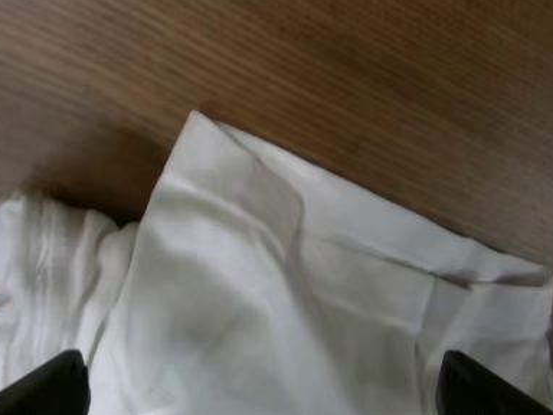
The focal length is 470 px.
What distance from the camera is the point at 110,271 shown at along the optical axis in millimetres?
143

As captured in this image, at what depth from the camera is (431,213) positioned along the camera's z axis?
17.9 centimetres

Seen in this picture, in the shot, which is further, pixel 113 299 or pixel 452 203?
pixel 452 203

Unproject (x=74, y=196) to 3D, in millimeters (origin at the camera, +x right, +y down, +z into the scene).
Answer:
(-70, -4, 160)

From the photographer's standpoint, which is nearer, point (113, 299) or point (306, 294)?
point (113, 299)

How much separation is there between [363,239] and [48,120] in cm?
11.8

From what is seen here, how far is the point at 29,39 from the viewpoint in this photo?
0.142 m

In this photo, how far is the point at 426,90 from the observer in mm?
162

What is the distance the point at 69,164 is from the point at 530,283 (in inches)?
7.29

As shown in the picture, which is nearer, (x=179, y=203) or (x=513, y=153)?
(x=179, y=203)

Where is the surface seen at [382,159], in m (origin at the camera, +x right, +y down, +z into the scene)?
(0.038, -0.017, 0.169)

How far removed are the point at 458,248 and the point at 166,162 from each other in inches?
4.57

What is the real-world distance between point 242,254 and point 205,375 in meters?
0.041

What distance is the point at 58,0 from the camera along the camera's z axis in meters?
0.139

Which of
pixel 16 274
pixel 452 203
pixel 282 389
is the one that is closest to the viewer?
pixel 16 274

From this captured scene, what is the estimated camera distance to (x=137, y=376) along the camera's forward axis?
0.143 metres

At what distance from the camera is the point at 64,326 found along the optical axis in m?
0.139

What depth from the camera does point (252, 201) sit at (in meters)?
0.158

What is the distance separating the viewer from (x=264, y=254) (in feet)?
0.506

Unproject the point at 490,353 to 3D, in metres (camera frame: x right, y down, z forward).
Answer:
(0.092, 0.063, 0.201)

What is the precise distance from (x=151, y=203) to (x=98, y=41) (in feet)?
0.175

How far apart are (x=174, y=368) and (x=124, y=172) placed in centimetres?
6.7

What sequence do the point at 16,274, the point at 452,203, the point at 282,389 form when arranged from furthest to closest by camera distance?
the point at 452,203 > the point at 282,389 > the point at 16,274
